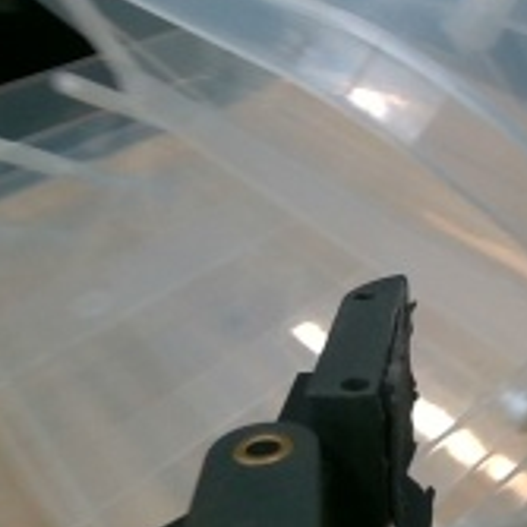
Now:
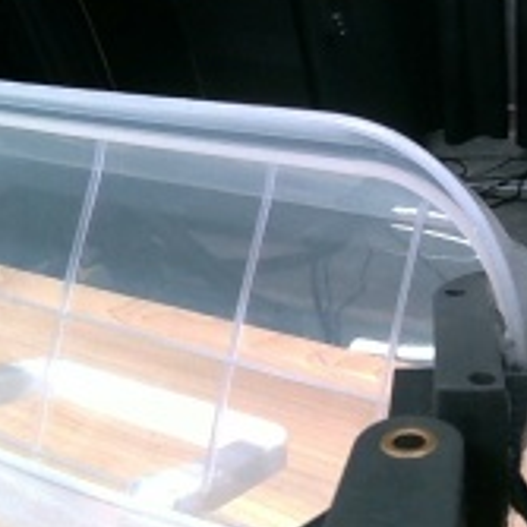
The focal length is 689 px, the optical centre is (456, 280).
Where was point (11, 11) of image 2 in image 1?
out of view
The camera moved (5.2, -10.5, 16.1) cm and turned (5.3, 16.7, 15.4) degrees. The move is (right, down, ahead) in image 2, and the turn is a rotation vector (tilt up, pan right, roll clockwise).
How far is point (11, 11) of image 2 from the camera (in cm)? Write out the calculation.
Same point in image 1: out of view, so can't triangulate
Depth: about 118.5 cm
